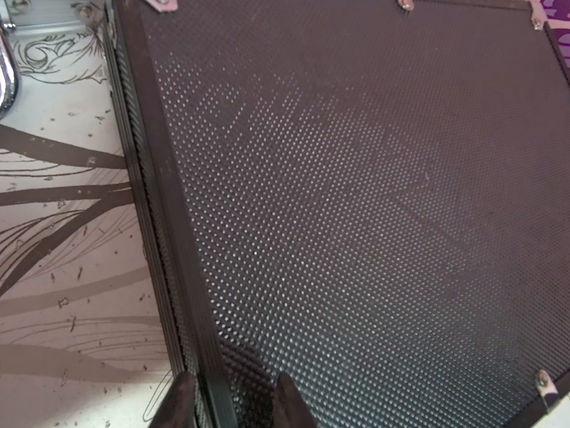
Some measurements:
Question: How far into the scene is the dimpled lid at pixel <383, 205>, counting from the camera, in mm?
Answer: The depth is 145 mm.

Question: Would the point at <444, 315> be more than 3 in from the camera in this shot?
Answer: yes

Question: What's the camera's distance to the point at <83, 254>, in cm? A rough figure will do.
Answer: Close to 13 cm.

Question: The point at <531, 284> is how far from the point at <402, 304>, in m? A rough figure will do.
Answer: Looks like 0.09 m.

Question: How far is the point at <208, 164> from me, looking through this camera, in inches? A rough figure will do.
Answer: 4 in.

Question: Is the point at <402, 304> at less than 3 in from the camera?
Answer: no

